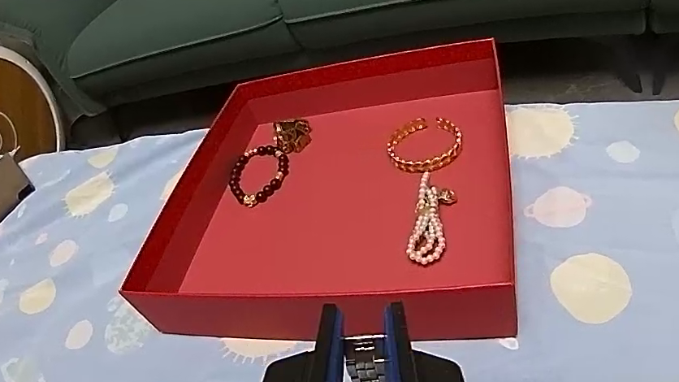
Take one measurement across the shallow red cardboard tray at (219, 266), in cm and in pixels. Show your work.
Physical span ≈ 24.7 cm
Edges: (167, 202), (510, 187)
Span in pixels = √((510 − 167)² + (202 − 187)²) = 343 px
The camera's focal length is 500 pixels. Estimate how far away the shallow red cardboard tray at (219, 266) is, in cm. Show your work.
Distance from the camera = focal length × physical span ÷ span in pixels = 500 × 24.7 ÷ 343 = 36.0 cm
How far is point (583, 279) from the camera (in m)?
0.259
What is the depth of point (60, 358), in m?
0.329
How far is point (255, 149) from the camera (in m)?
0.441
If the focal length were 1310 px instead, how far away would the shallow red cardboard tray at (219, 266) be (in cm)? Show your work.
Distance from the camera = focal length × physical span ÷ span in pixels = 1310 × 24.7 ÷ 343 = 94.3 cm
